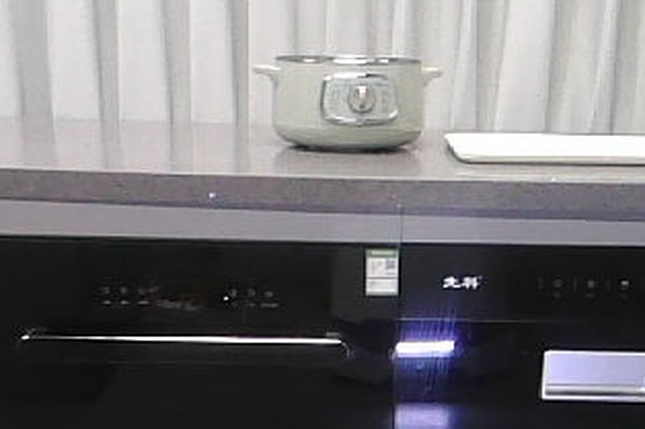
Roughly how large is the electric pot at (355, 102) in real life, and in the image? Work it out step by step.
Real size ≈ 23.0 cm
Opposite edges: (274, 102), (422, 102)
Apparent size = 422 - 274 = 148 px
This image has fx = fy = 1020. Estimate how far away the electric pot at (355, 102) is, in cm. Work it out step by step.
Depth = focal length · real size / apparent size = 1020 · 23.0 / 148 = 158.5 cm
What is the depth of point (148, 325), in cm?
142.0
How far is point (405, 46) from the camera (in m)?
1.904
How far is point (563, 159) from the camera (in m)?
1.516
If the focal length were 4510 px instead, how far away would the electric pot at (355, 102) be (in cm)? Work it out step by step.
Depth = focal length · real size / apparent size = 4510 · 23.0 / 148 = 700.9 cm
